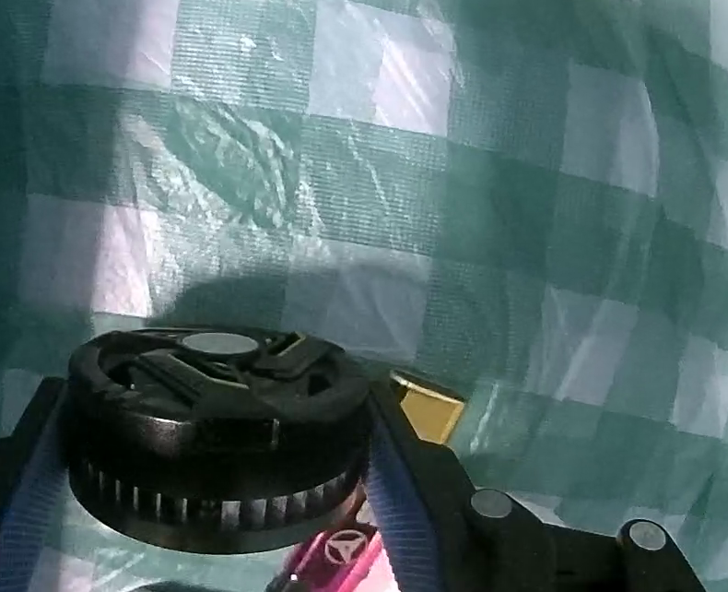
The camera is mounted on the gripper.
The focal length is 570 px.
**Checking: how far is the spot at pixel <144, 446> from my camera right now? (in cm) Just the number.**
8.5

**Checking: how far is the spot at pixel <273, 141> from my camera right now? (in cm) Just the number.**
12.9

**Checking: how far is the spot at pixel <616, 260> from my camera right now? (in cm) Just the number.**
14.8

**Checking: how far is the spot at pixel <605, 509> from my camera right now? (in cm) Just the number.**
16.4

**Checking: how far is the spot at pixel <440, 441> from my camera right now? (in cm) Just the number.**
13.9

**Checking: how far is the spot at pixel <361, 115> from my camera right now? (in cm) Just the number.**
13.1

